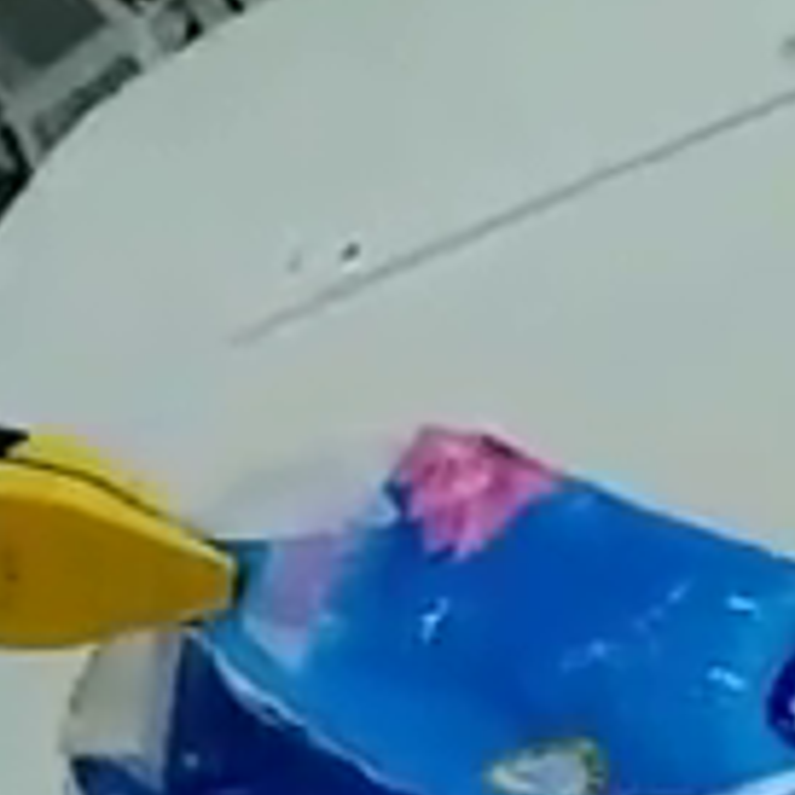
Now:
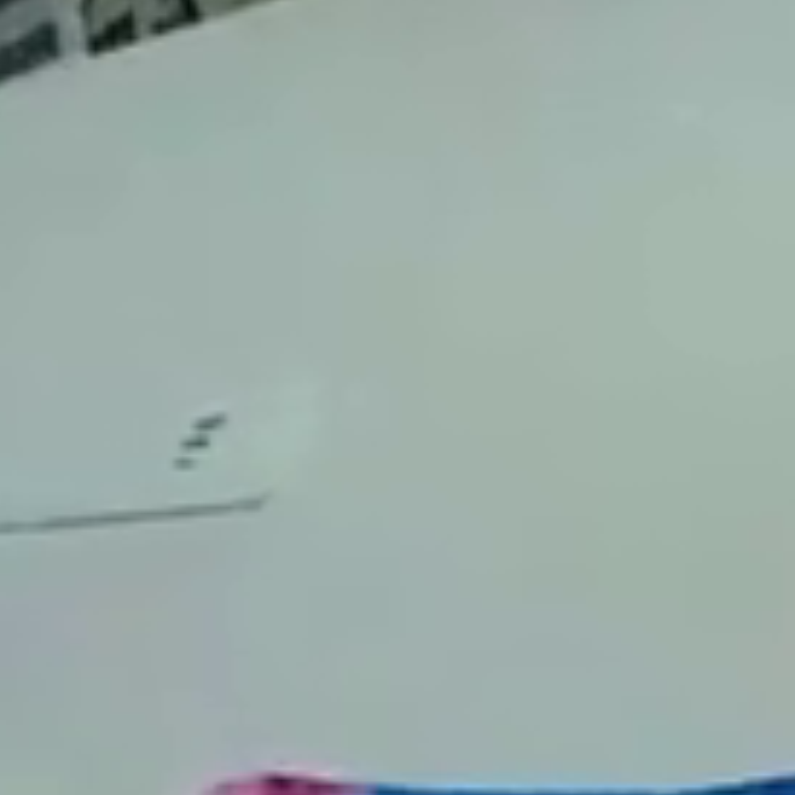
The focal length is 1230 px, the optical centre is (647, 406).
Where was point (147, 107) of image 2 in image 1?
out of view
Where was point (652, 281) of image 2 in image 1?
out of view
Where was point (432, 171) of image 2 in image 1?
out of view
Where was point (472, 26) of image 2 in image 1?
out of view
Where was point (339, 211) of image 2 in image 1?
out of view
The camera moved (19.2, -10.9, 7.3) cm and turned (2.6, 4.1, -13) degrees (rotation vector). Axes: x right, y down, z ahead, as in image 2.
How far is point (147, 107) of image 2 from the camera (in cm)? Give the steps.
Same point in image 1: out of view, so can't triangulate
Depth ≈ 74.4 cm
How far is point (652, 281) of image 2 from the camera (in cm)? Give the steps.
Same point in image 1: out of view, so can't triangulate
Depth ≈ 37.9 cm
